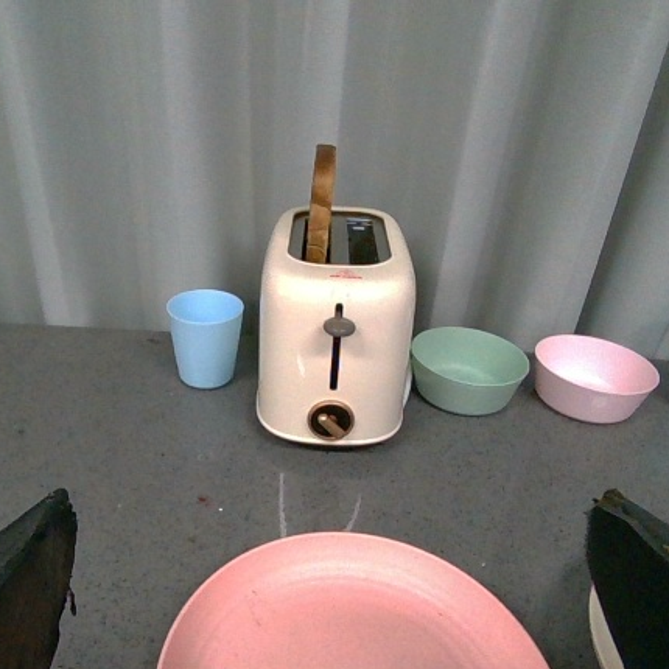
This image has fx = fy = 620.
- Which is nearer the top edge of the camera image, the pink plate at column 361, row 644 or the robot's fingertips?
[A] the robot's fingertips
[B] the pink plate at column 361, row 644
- A
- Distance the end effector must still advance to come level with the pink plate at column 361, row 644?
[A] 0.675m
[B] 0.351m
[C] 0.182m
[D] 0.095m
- C
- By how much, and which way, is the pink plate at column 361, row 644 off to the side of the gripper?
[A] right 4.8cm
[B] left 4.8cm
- A
